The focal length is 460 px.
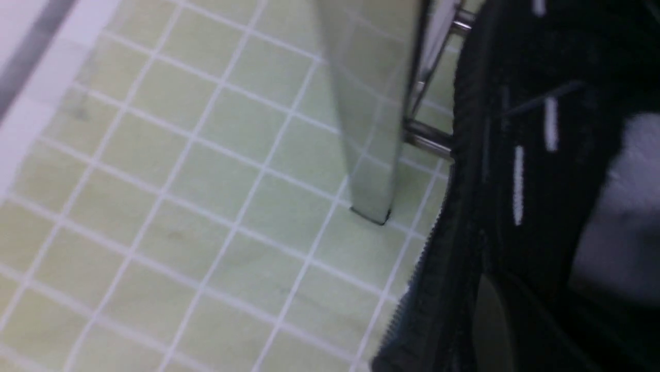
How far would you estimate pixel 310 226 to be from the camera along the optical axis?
0.276 metres

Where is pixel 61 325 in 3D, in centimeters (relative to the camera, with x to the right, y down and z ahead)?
(-15.4, 7.6, 26.6)

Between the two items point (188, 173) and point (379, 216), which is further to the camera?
point (188, 173)

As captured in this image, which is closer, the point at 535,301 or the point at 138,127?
the point at 535,301

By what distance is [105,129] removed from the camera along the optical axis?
293 millimetres

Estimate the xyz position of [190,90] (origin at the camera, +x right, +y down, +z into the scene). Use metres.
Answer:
(-0.090, -0.064, 0.297)

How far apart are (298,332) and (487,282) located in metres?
0.173

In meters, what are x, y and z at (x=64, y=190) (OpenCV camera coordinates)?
(-0.162, -0.001, 0.284)

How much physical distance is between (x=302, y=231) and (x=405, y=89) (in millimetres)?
184

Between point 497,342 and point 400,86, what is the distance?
57mm

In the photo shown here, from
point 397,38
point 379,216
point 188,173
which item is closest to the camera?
point 397,38

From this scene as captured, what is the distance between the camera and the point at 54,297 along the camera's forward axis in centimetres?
27.0

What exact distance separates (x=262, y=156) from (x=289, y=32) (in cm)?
8.5

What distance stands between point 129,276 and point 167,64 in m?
0.135

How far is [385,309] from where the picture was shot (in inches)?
10.41

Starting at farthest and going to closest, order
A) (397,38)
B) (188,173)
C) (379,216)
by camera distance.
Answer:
(188,173)
(379,216)
(397,38)

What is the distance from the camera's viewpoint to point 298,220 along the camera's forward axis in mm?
277

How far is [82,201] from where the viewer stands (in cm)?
28.3

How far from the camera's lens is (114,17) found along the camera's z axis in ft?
1.020

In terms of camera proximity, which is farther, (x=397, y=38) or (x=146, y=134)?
(x=146, y=134)

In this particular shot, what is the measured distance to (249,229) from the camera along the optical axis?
276 millimetres

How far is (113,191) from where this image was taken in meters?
0.284

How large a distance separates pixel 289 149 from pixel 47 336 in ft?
0.571
